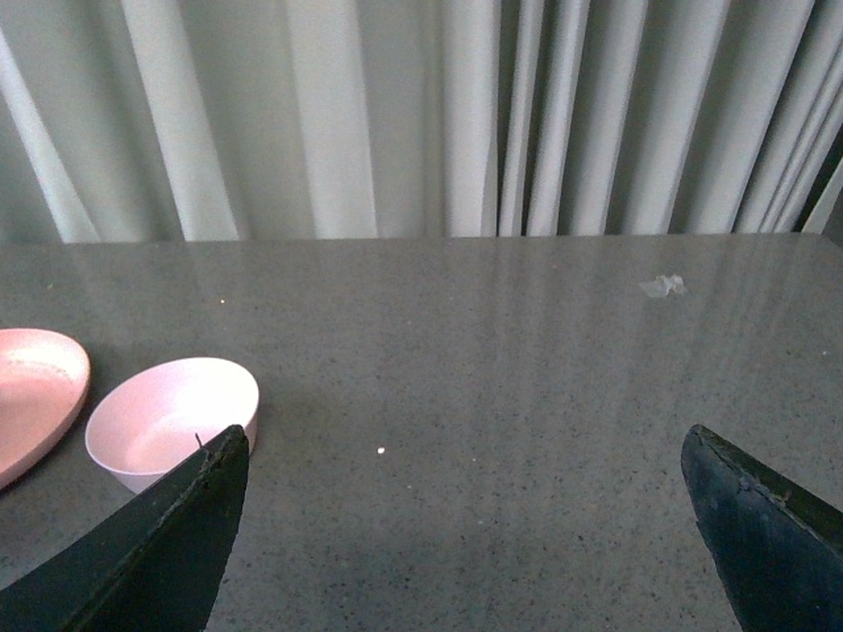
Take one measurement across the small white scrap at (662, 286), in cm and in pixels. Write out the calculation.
Actual size ≈ 5.3 cm
Endpoints: (640, 286), (684, 286)
Apparent size = 684 - 640 = 44 px
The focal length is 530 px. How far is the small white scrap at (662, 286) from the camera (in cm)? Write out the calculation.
Depth = focal length · actual size / apparent size = 530 · 5.3 / 44 = 63.8 cm
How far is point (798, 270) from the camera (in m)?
0.67
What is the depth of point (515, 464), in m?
0.40
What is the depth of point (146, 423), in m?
0.42
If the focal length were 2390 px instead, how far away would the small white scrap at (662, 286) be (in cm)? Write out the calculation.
Depth = focal length · actual size / apparent size = 2390 · 5.3 / 44 = 287.9 cm
